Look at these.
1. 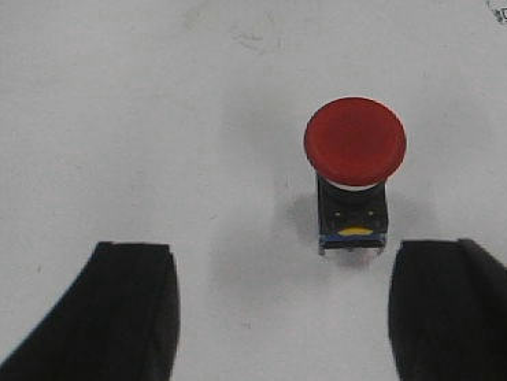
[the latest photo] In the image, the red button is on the right.
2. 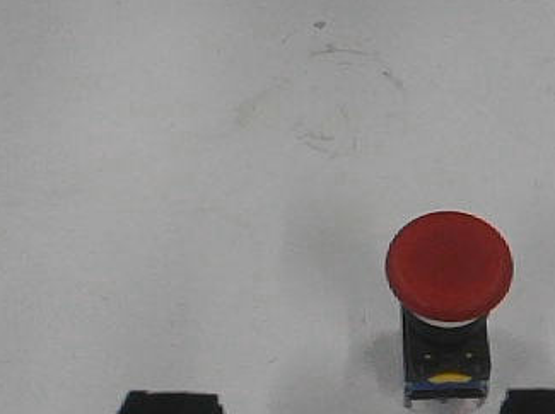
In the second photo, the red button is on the right.
